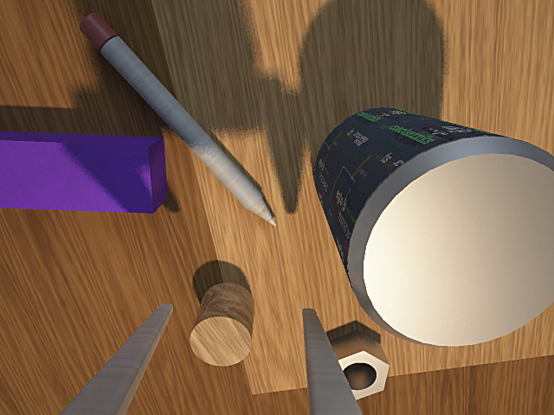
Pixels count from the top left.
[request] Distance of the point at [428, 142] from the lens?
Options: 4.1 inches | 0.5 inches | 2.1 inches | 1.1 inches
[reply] 4.1 inches
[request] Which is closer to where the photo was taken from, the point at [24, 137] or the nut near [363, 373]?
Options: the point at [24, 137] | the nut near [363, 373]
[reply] the point at [24, 137]
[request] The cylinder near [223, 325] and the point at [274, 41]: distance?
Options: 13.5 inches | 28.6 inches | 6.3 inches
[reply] 6.3 inches
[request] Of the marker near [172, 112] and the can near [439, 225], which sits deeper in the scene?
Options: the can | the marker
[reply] the marker
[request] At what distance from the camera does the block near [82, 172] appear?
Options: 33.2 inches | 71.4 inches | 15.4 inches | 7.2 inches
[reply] 7.2 inches
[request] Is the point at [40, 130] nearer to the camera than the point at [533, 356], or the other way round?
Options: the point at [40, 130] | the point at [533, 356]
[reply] the point at [40, 130]
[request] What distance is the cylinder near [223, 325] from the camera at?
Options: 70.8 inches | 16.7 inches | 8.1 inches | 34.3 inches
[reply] 8.1 inches
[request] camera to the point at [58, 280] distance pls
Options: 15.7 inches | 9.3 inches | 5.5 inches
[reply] 9.3 inches
